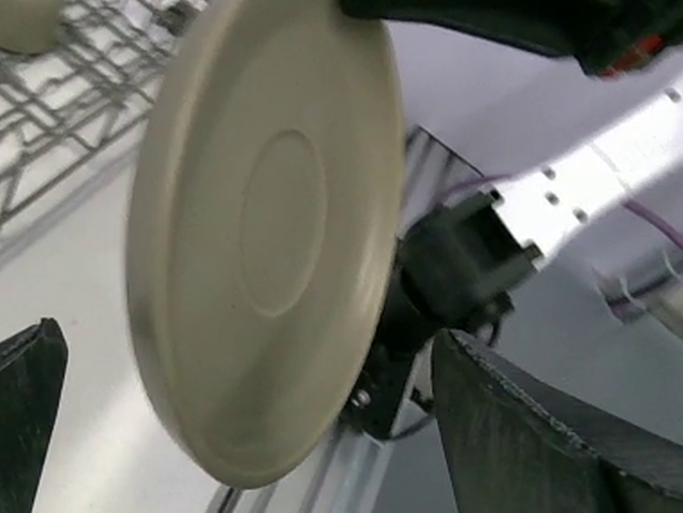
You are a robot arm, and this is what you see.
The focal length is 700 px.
Looking down the gripper's axis, how far ahead of the tips is the grey-beige plate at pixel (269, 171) (m)? Tell me briefly.
Answer: 0.056 m ahead.
